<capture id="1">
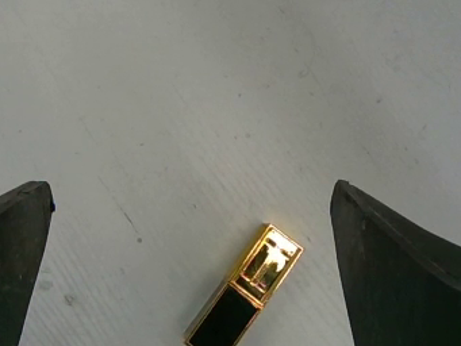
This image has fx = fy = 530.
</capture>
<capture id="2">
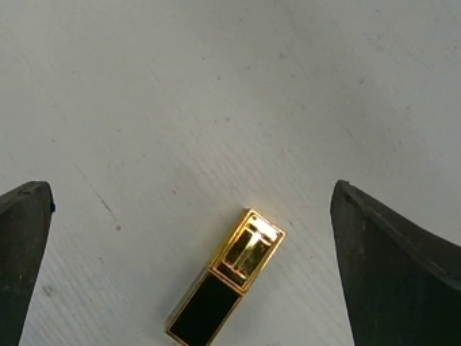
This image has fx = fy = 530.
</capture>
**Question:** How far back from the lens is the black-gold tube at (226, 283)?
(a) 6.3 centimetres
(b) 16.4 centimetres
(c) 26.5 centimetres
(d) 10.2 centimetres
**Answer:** c

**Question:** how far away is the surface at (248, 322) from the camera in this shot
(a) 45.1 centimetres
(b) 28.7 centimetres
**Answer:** b

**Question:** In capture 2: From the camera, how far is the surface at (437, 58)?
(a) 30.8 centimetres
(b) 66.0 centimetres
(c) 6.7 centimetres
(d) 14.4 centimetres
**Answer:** a

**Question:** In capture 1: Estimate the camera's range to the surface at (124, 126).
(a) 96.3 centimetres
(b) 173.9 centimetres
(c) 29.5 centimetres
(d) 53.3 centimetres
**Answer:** c

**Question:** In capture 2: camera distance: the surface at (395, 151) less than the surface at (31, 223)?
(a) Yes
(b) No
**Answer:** b

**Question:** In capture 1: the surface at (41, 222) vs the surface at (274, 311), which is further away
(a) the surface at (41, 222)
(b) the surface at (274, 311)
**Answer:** b

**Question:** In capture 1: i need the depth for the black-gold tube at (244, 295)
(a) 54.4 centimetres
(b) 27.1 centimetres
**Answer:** b

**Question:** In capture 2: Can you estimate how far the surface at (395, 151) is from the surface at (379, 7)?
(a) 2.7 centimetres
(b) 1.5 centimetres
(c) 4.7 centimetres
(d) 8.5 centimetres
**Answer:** d

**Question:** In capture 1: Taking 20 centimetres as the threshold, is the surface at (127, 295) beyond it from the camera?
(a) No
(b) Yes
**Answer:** b

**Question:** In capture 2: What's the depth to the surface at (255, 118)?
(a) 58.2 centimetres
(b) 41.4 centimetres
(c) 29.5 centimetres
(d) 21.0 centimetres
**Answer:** c

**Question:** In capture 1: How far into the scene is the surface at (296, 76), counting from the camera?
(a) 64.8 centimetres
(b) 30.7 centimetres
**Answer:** b

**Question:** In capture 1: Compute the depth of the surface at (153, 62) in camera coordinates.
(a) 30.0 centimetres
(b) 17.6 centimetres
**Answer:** a

